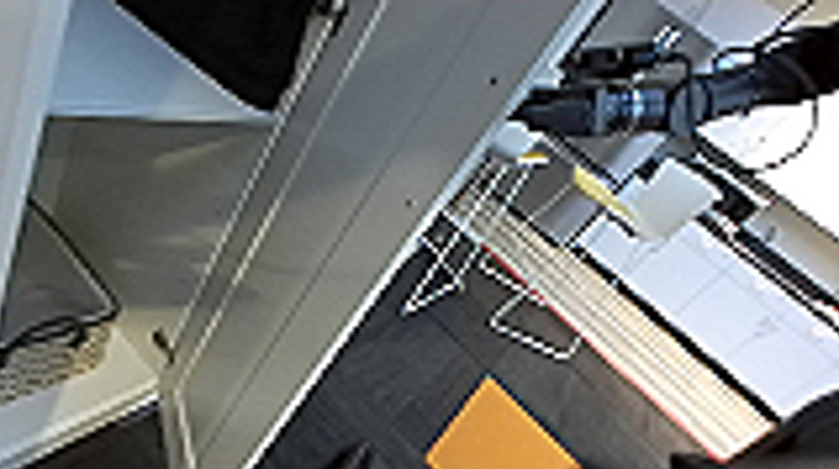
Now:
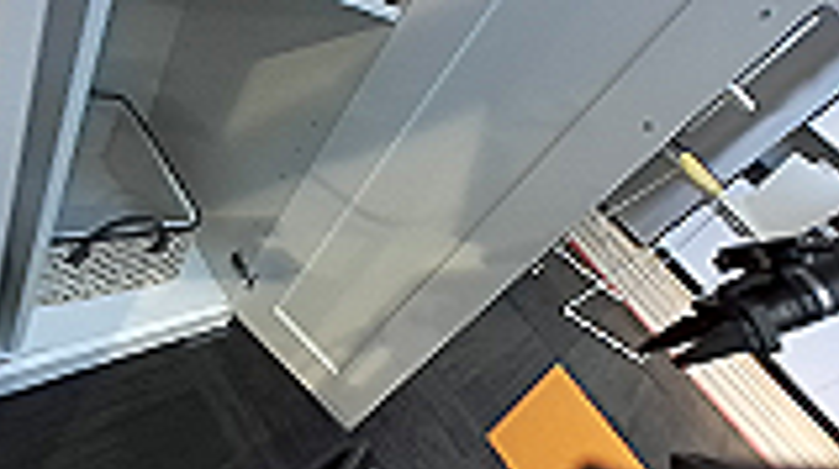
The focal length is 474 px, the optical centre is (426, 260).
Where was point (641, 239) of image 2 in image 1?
[557, 240]
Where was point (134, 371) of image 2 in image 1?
[67, 463]
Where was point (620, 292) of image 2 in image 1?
[542, 296]
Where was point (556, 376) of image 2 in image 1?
[488, 388]
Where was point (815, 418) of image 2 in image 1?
[726, 381]
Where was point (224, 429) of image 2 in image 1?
out of view
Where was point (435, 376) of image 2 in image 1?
[371, 411]
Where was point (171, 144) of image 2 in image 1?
[81, 239]
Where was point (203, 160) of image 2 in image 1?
[113, 248]
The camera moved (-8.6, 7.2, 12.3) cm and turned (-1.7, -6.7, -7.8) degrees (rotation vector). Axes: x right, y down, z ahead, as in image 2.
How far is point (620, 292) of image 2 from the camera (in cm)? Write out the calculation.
Match in image 1: (542, 296)
Lens distortion: small
Corrected for the turn = (542, 296) rotated by (1.7, 6.7, 7.8) degrees = (597, 303)
Parallax in x = 597 - 620 = -23 px
Pixels from centre = 597 - 426 = 171 px
Depth = (focal length · move right - pixels from centre · move ahead) / parallax = (474 · (-8.6) - 171 · 12.3) / (-23) = (-4076.4 - 2103.3) / (-23) = -6179.7 / (-23) = 268.7 cm
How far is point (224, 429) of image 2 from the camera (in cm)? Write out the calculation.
Match in image 1: out of view, so can't triangulate
Depth ≈ 99.9 cm
